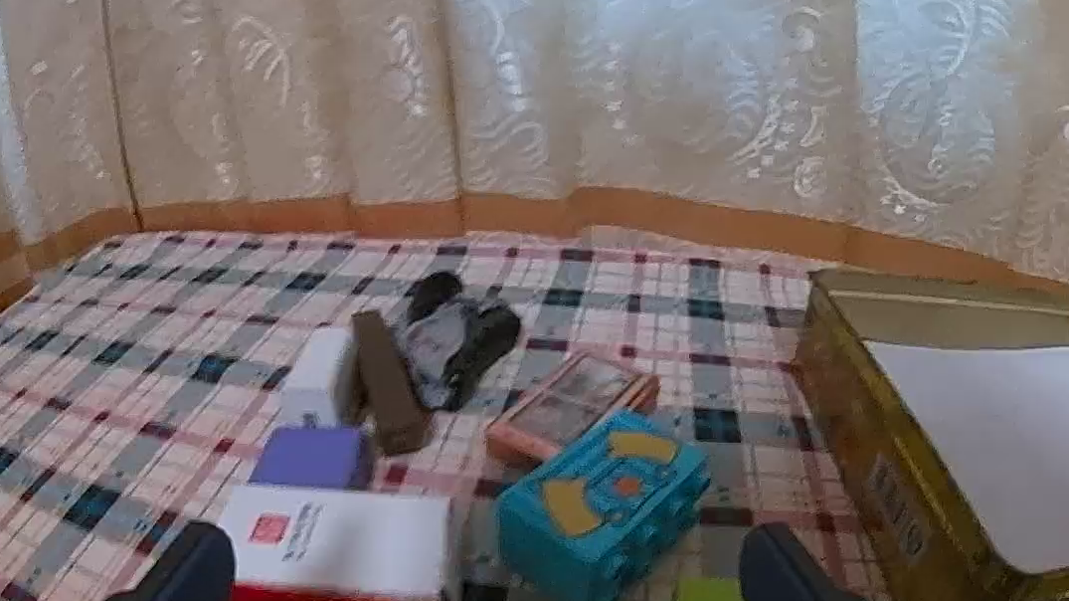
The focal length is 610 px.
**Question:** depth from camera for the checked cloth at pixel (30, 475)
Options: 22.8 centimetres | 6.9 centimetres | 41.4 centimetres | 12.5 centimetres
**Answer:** 22.8 centimetres

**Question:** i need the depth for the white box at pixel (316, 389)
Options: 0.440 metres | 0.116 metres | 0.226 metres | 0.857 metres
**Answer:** 0.226 metres

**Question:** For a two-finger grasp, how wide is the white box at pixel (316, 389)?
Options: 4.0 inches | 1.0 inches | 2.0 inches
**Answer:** 1.0 inches

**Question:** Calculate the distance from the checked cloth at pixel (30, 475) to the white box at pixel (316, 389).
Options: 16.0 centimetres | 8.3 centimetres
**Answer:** 16.0 centimetres

